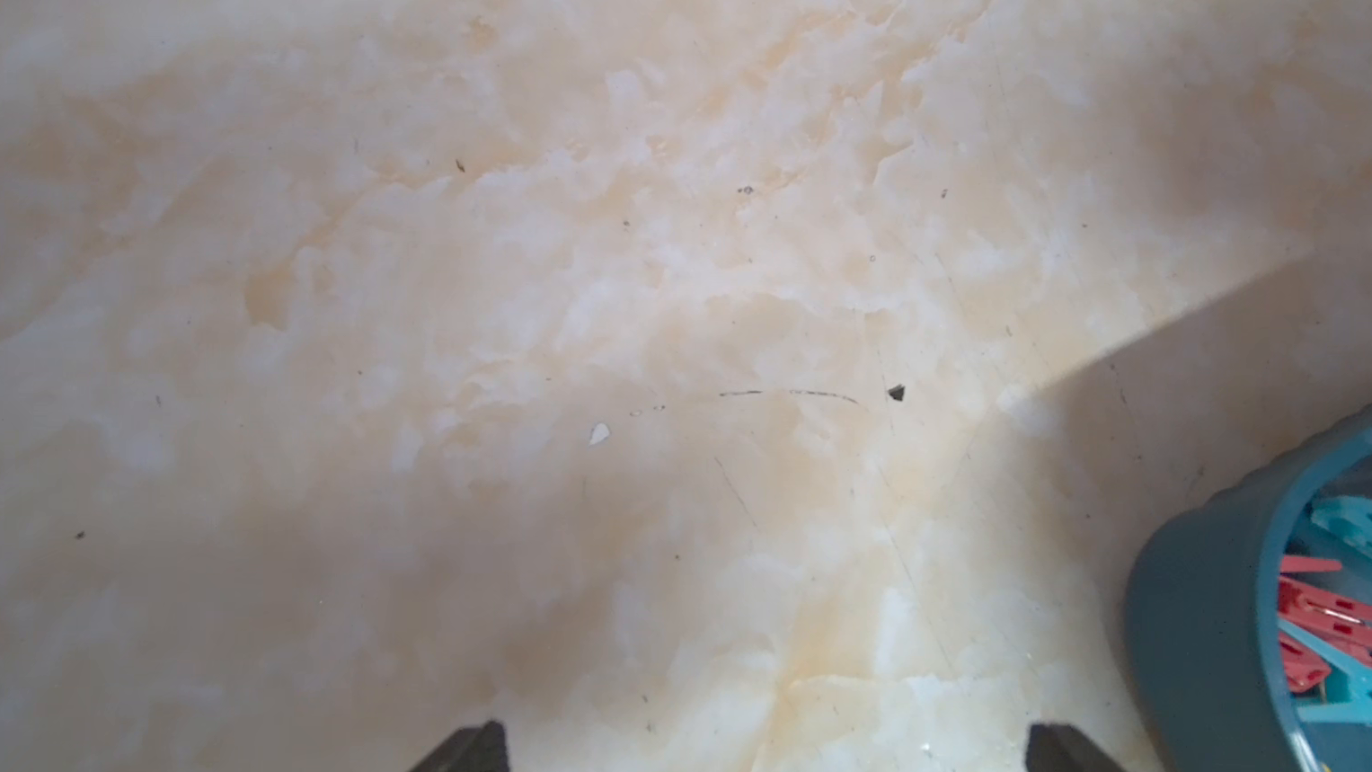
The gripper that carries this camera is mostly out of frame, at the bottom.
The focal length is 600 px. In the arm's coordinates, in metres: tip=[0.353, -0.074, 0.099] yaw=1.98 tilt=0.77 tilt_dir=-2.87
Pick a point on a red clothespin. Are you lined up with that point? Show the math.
Red clothespin: pixel (1341, 618)
Where the gripper would land if lowered straight down: (716, 691)
Error right in the picture ≈ 0.202 m
Error up in the picture ≈ 0.018 m
Picture right, in the arm's axes = (cos(yaw), sin(yaw)) = (cos(1.98), sin(1.98)) = (-0.398, 0.917)
Picture up, in the arm's axes = (-sin(yaw), cos(yaw)) = (-0.917, -0.398)
Move = error right × picture right + error up × picture up = 0.202 × (-0.398, 0.917) + 0.018 × (-0.917, -0.398) = (-0.097, 0.178) m
New position = tip + move = (0.353, -0.074) + (-0.097, 0.178) = (0.256, 0.104) m
Length of the move = √((-0.097)² + 0.178²) = 0.203 m
Lined up (within 0.02 m)? 0.203 ≥ 0.02, so no
